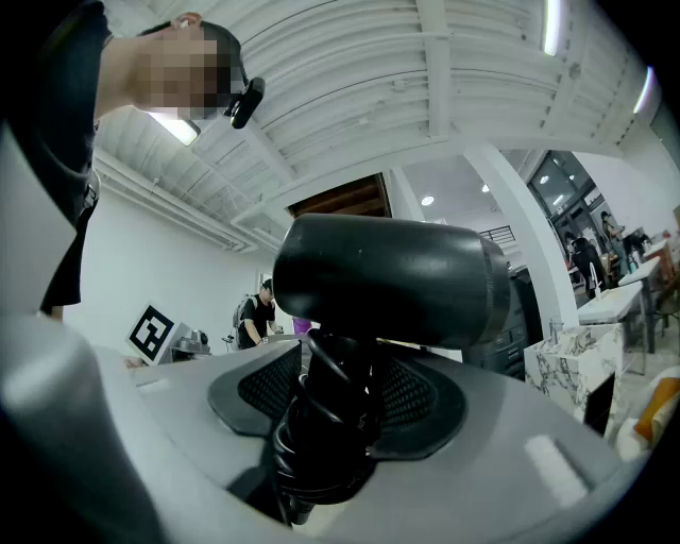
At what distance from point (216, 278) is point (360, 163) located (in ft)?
8.474

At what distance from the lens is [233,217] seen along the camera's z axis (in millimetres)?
2231

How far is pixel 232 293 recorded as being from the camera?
93.90 inches

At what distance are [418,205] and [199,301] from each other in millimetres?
2937

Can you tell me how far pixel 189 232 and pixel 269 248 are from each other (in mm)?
1420

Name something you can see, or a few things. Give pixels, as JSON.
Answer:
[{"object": "cord", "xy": [320, 426]}]

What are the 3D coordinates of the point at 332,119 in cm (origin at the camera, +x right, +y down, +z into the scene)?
(-6.0, -140.1, 120.6)

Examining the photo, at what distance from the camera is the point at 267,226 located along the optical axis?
2478 millimetres

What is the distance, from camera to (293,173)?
1.711 metres

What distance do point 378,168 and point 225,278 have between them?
2729 millimetres

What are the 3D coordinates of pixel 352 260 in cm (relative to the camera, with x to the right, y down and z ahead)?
(0.6, -0.3, 6.7)

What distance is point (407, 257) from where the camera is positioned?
65 mm

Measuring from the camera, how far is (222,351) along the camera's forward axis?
1.947m

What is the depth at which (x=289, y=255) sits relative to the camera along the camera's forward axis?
7.3 cm

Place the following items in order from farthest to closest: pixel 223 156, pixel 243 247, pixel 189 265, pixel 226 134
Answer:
1. pixel 243 247
2. pixel 189 265
3. pixel 223 156
4. pixel 226 134

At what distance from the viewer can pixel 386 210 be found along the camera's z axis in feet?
6.647

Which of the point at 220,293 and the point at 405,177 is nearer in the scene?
the point at 405,177

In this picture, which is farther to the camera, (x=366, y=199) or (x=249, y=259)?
(x=249, y=259)
